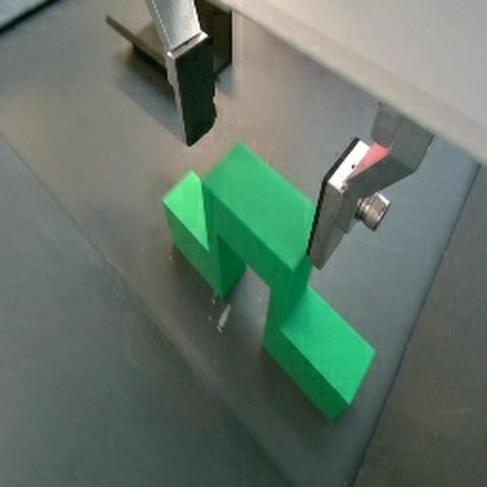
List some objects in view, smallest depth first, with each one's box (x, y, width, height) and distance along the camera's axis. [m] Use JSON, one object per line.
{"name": "green plastic block", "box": [164, 145, 211, 274], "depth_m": 0.148}
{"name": "black metal bracket", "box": [107, 0, 125, 78], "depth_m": 0.338}

